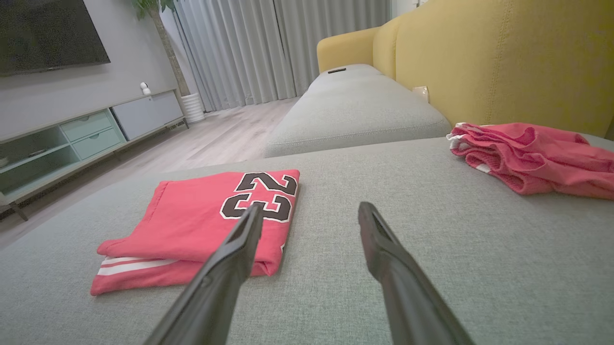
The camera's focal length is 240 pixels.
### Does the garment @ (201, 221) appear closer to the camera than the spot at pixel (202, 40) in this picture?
Yes.

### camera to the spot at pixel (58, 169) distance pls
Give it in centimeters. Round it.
166

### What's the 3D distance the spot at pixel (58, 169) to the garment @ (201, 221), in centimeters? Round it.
222

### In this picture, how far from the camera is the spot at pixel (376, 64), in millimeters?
2173

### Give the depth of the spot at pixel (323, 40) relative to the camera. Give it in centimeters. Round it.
265

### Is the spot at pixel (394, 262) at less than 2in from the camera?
No.

